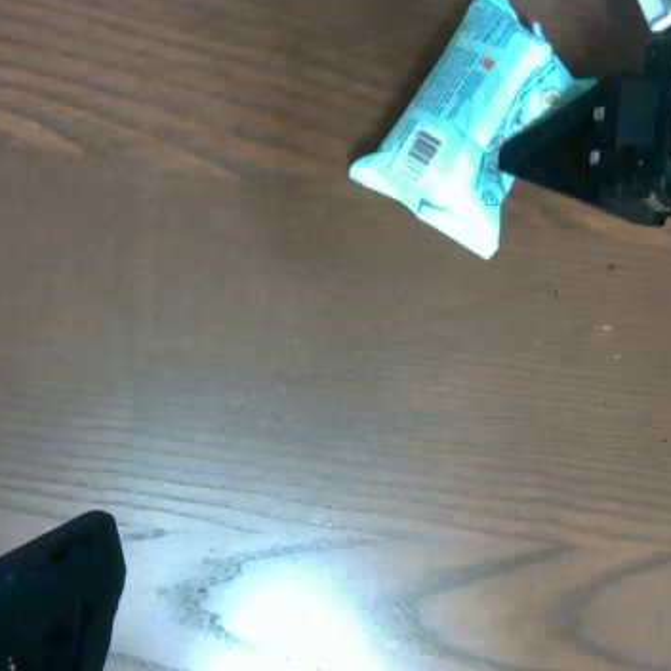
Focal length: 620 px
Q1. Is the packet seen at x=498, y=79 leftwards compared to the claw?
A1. no

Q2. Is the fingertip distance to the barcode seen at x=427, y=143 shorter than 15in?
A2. yes

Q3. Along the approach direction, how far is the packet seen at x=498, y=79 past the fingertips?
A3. 10.5in

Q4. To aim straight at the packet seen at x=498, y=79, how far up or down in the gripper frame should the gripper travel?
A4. up by 1.9in

